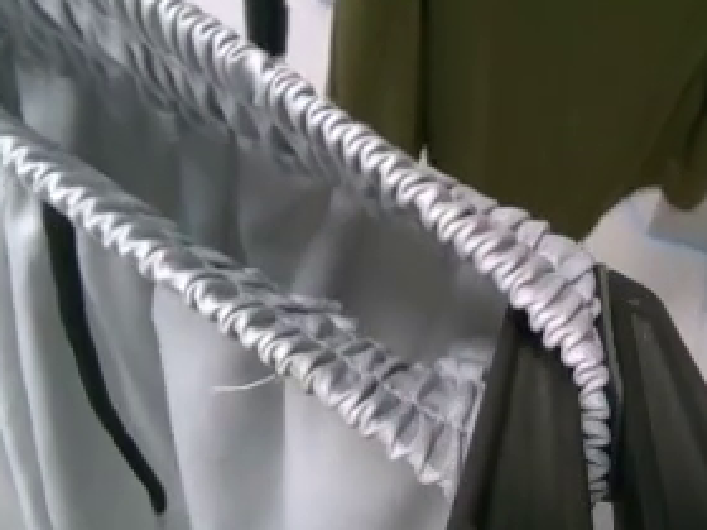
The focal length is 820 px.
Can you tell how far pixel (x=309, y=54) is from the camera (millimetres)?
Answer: Around 1656 mm
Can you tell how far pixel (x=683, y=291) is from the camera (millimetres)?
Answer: Around 1351 mm
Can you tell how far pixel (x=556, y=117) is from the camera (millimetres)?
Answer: Around 642 mm
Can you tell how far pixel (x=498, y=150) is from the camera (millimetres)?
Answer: Around 649 mm
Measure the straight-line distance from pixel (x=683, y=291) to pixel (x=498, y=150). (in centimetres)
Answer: Around 84.9 cm
